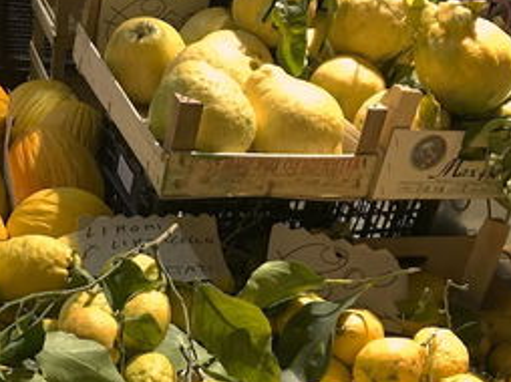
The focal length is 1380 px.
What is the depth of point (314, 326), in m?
1.683
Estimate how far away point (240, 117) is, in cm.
161.0
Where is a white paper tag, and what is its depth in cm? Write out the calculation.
Position in the image: (172, 252)
Opposite edges: (77, 234), (224, 256)
Apparent size = √((224 − 77)² + (256 − 234)²) = 149 px
Actual size ≈ 18.7 cm
Depth = focal length × actual size / apparent size = 1380 × 18.7 / 149 = 173.2 cm
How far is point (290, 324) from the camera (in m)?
1.694
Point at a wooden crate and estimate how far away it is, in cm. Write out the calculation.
Position in the image: (184, 131)
Opposite edges: (75, 47), (365, 196)
Apparent size = √((365 − 75)² + (196 − 47)²) = 326 px
Actual size ≈ 38.4 cm
Depth = focal length × actual size / apparent size = 1380 × 38.4 / 326 = 162.6 cm
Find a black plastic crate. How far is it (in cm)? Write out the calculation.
Position in the image: (256, 210)
Opposite edges: (107, 185), (421, 234)
Apparent size = √((421 − 107)² + (234 − 185)²) = 318 px
Actual size ≈ 43.8 cm
Depth = focal length × actual size / apparent size = 1380 × 43.8 / 318 = 190.1 cm
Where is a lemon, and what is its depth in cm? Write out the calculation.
Position in the image: (465, 59)
Opposite edges: (427, 7), (497, 105)
Apparent size = √((497 − 427)² + (105 − 7)²) = 120 px
Actual size ≈ 14.5 cm
Depth = focal length × actual size / apparent size = 1380 × 14.5 / 120 = 166.8 cm
